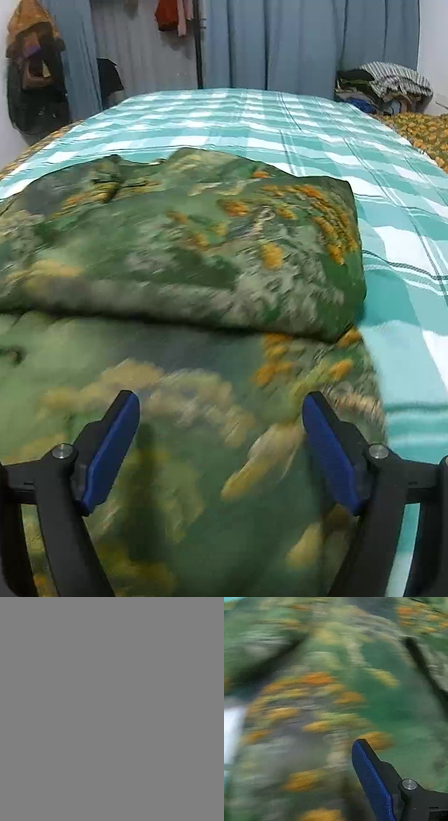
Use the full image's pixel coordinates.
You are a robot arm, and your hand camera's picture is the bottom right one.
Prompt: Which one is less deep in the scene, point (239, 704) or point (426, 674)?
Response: Point (239, 704)

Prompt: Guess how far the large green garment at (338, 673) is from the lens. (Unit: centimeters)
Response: Approx. 21.3 cm

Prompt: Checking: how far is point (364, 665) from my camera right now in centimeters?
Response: Approx. 23.4 cm

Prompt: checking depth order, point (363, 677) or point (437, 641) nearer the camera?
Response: Point (363, 677)

